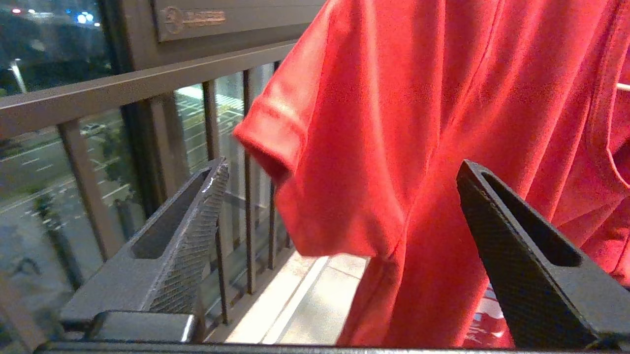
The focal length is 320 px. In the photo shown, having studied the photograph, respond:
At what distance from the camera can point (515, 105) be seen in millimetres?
241

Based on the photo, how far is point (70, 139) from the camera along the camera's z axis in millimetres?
395

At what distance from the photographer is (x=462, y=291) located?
11.48 inches

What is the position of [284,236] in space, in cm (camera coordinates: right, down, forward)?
(-12.6, 22.0, 123.6)

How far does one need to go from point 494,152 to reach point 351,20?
0.497 feet

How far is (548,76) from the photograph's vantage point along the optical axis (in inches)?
8.98

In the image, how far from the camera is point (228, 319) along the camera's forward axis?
3.096 ft

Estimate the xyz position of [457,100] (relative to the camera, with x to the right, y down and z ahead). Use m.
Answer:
(0.107, -0.060, 0.243)

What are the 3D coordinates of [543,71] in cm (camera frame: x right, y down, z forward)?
(16.4, -7.8, 22.9)

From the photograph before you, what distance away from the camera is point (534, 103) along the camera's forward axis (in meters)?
0.23

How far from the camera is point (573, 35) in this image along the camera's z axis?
218mm

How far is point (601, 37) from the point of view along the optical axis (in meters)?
0.22

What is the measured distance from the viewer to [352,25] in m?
0.22

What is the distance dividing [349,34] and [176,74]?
0.36 m
